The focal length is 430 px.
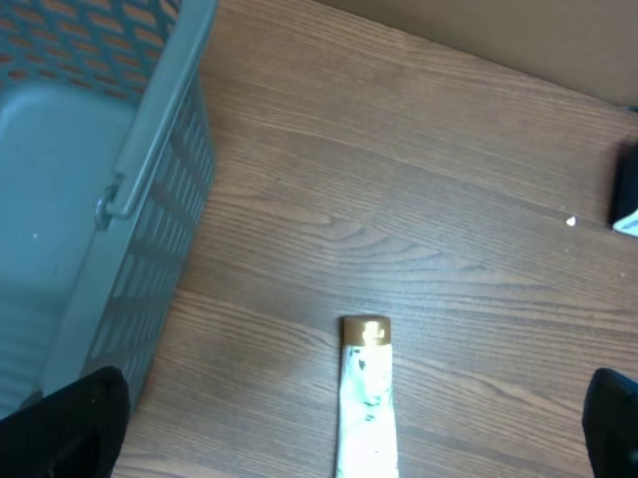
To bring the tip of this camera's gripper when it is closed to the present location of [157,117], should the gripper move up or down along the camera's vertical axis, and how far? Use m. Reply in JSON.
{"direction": "up", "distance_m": 0.096}

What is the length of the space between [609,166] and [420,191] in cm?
25.0

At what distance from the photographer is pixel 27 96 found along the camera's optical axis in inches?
19.03

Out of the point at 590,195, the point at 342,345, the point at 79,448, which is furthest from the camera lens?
the point at 590,195

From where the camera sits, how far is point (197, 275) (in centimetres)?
46.4

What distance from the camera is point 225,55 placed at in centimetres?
50.5

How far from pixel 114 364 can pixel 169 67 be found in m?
0.20

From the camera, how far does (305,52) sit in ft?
1.68

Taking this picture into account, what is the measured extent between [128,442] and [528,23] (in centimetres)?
60.5

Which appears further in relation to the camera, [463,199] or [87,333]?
[463,199]

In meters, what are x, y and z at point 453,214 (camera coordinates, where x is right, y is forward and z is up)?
(0.157, 0.491, 0.028)

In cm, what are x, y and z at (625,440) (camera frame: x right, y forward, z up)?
(5.3, 7.0, -3.5)

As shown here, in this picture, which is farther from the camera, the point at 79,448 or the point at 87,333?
the point at 87,333

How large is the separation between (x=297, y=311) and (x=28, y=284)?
271 mm

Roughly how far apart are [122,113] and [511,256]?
0.47 meters

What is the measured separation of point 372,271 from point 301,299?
8.4 cm

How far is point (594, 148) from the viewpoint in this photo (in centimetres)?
51.5

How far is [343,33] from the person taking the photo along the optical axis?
1.705 ft

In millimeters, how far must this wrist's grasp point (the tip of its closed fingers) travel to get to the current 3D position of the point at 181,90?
195

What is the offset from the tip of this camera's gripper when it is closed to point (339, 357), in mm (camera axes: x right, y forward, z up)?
(17, 364, -93)

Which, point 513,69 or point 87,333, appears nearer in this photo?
point 87,333

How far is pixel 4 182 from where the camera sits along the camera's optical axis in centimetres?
46.9

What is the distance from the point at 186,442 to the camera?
0.44 metres

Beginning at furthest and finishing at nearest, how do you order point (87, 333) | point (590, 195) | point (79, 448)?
point (590, 195) > point (87, 333) > point (79, 448)

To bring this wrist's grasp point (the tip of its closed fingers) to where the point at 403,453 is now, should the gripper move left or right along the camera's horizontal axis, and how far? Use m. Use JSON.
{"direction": "right", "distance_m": 0.083}

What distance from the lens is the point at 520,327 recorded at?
1.559 feet

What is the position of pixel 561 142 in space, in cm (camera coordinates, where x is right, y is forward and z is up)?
(30.2, 51.4, 12.0)
